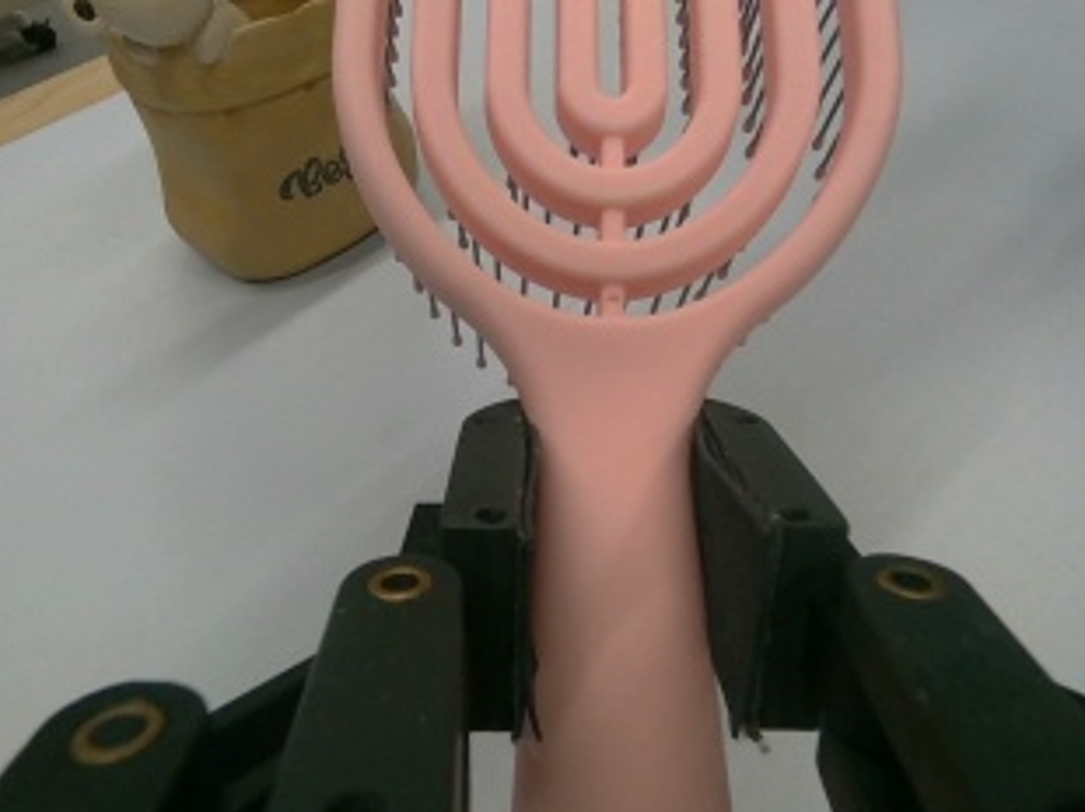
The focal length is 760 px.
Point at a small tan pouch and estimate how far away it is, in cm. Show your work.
Position in the image: (264, 204)
Opposite edges: (227, 54), (286, 274)
Size in pixels = √((286 - 227)² + (274 - 54)²) = 228 px
Real size ≈ 6.7 cm
Distance = focal length × real size / size in pixels = 760 × 6.7 / 228 = 22.3 cm
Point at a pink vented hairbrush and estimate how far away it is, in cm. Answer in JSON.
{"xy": [614, 204], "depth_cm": 8.2}
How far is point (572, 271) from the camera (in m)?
0.082
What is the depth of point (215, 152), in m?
0.212
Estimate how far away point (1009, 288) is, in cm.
21.9
